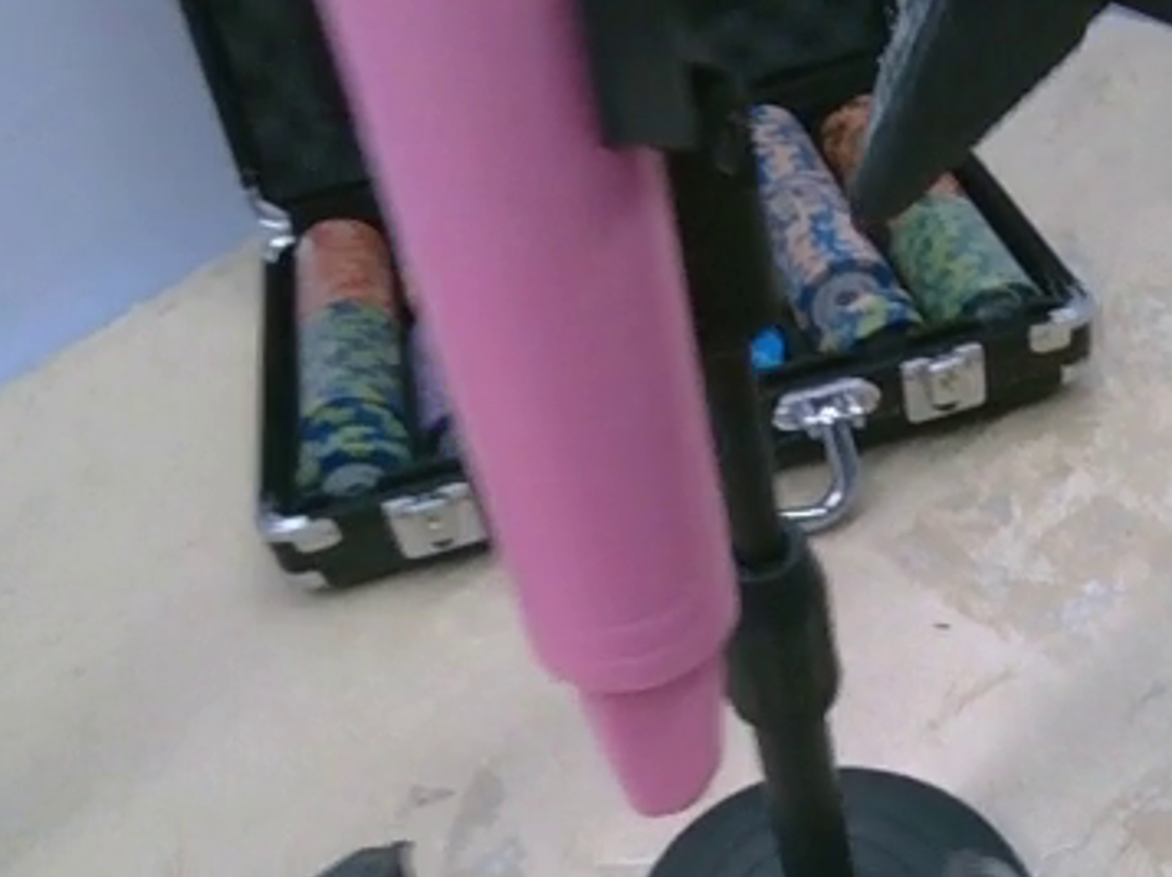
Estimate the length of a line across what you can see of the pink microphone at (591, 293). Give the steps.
Real size ~ 3.1 cm
Edge pixels: (438, 344), (681, 264)
Size in the image = sqrt((681 - 438)**2 + (344 - 264)**2) = 256 px
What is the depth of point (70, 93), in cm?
64.0
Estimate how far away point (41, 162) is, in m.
0.64
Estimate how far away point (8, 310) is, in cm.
65.7
